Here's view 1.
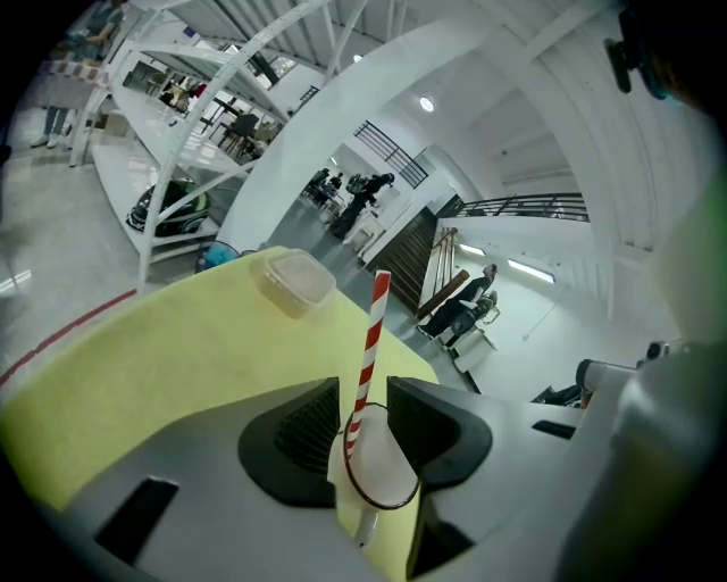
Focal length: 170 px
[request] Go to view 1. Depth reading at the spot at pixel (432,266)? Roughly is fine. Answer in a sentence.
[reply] The estimated depth of the spot at pixel (432,266) from the camera is 399 centimetres.
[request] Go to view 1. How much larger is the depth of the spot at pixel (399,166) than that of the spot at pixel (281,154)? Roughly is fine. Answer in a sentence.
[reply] The spot at pixel (399,166) sits deeper in the scene than the spot at pixel (281,154), by 475 centimetres.
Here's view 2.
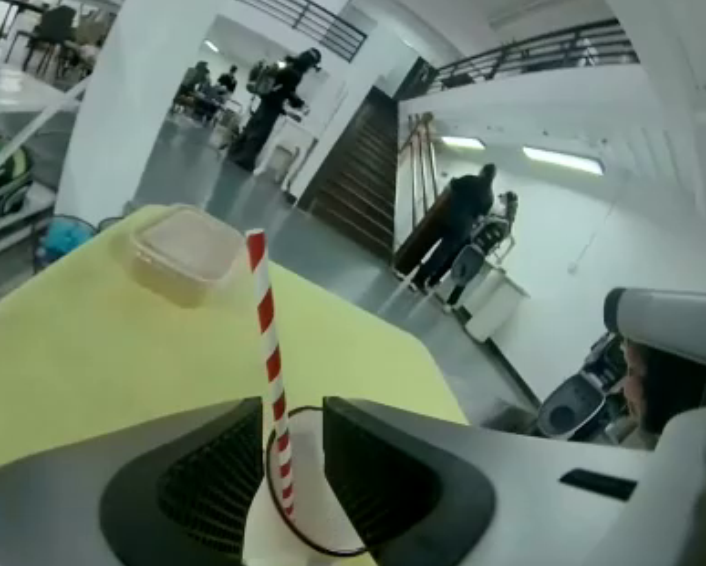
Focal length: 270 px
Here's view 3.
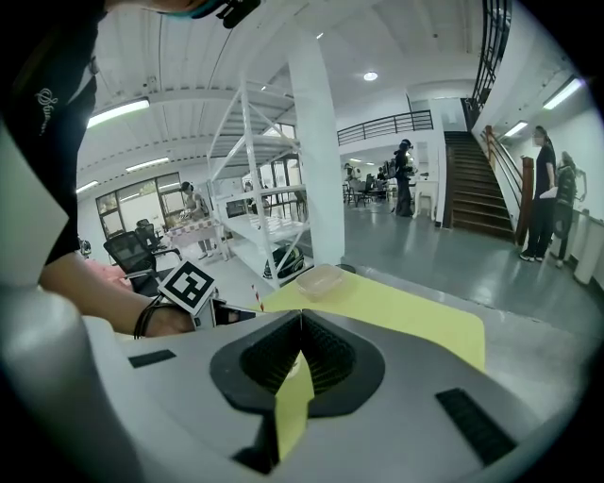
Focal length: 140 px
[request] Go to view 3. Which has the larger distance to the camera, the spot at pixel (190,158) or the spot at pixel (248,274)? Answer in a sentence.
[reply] Between the spot at pixel (190,158) and the spot at pixel (248,274), the object deeper in the scene is the spot at pixel (190,158).
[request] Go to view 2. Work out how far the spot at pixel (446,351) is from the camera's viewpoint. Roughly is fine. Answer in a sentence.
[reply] The distance between the lens and the spot at pixel (446,351) is 218 centimetres.
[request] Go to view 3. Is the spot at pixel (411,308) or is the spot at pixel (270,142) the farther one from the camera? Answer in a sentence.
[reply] Between the spot at pixel (411,308) and the spot at pixel (270,142), the more distant from the lens is the spot at pixel (270,142).
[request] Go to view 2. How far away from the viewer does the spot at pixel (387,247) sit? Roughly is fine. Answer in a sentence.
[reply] The spot at pixel (387,247) appears at a camera distance of 347 centimetres.
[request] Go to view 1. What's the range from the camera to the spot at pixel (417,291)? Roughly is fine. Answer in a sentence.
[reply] The distance between the lens and the spot at pixel (417,291) is 354 centimetres.
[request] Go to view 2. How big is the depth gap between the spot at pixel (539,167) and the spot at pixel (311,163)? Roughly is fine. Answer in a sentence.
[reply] Taking the spot at pixel (311,163) as the reference, the spot at pixel (539,167) is farther away by 86 centimetres.
